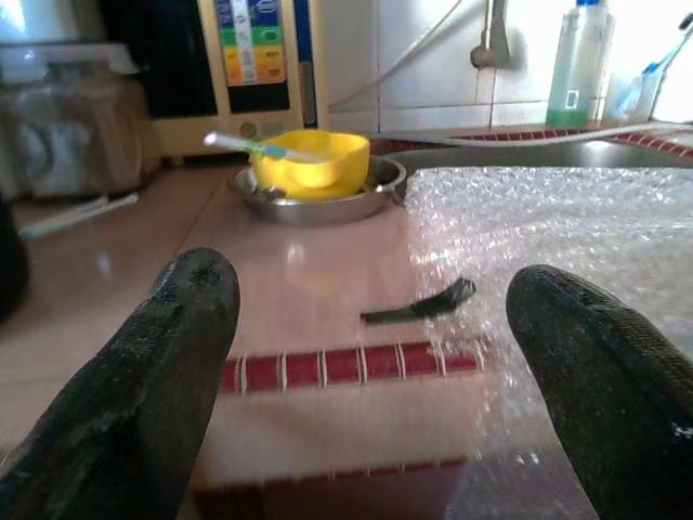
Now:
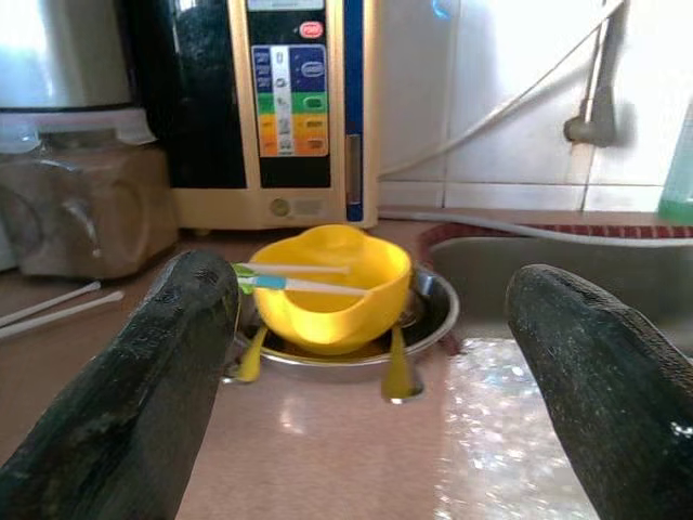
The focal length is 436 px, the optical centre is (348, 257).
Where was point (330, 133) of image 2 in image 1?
[286, 62]
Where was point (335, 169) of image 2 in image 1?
[292, 93]
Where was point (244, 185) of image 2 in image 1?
[215, 112]
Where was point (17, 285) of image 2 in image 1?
[29, 207]
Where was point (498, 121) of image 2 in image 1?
[418, 52]
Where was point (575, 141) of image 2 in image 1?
[480, 67]
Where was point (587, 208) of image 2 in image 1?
[494, 123]
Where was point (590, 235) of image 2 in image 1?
[497, 140]
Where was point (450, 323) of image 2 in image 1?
[402, 177]
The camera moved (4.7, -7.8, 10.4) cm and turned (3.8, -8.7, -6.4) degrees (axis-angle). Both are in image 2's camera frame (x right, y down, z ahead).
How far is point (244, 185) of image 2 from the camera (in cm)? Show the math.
Match in image 1: (215, 112)
Lens distortion: small
Corrected for the turn = (215, 112) rotated by (-3.8, 8.7, 6.4) degrees = (301, 138)
Shift in x = 301 − 244 = 57 px
Pixels from centre = 301 − 348 = -47 px
Depth = (focal length × move right − pixels from centre × move ahead) / shift = (436 × 4.7 − (-47) × 10.4) / 57 = (2049.2 − (-488.8)) / 57 = 2538 / 57 = 44.5 cm
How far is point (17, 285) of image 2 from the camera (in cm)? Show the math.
Match in image 1: (29, 207)
Lens distortion: small
Corrected for the turn = (29, 207) rotated by (-3.8, 8.7, 6.4) degrees = (128, 211)
Shift in x = 128 − 17 = 111 px
Pixels from centre = 128 − 348 = -220 px
Depth = (focal length × move right − pixels from centre × move ahead) / shift = (436 × 4.7 − (-220) × 10.4) / 111 = (2049.2 − (-2288)) / 111 = 4337.2 / 111 = 39.1 cm
